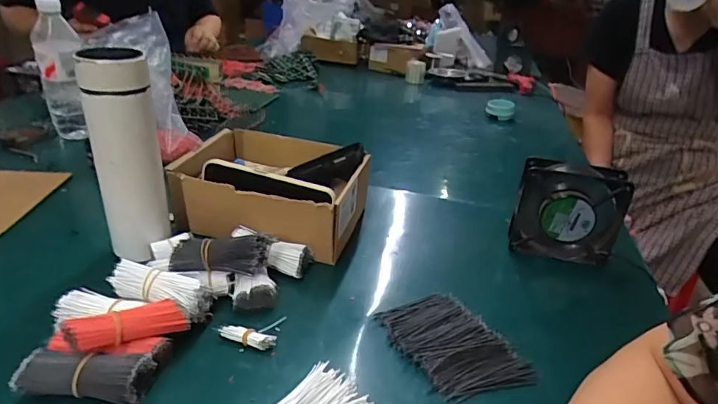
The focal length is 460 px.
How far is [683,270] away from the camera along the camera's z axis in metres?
1.111

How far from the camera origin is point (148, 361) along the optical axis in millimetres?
373

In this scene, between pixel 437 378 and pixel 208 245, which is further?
pixel 208 245

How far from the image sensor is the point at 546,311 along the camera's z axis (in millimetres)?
582

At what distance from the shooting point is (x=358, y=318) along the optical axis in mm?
473

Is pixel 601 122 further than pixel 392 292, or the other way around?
pixel 601 122

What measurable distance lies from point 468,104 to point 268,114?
0.528m

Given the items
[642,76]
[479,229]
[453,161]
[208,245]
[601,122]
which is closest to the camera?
[208,245]

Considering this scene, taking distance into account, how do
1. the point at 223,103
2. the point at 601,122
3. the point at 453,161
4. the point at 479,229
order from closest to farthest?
the point at 479,229 < the point at 453,161 < the point at 223,103 < the point at 601,122

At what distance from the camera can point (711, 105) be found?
1099 mm

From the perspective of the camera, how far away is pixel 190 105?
2.716 feet

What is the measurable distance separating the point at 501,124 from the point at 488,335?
771 mm

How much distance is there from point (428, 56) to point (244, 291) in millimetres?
1318

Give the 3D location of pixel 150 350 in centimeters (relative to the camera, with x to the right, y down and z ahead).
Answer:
(-17.3, 12.4, 38.5)

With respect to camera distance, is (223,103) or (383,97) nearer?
(223,103)

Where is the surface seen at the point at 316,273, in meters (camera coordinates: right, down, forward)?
(-0.050, 0.083, 0.535)

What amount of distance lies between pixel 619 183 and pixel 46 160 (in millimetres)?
810

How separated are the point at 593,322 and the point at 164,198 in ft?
1.796

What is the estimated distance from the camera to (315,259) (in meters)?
0.543

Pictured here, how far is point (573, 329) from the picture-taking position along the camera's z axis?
58.6cm

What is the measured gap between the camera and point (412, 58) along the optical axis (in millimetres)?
1534

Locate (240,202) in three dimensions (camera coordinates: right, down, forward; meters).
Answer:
(-0.135, 0.001, 0.525)

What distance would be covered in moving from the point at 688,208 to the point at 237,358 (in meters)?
1.172
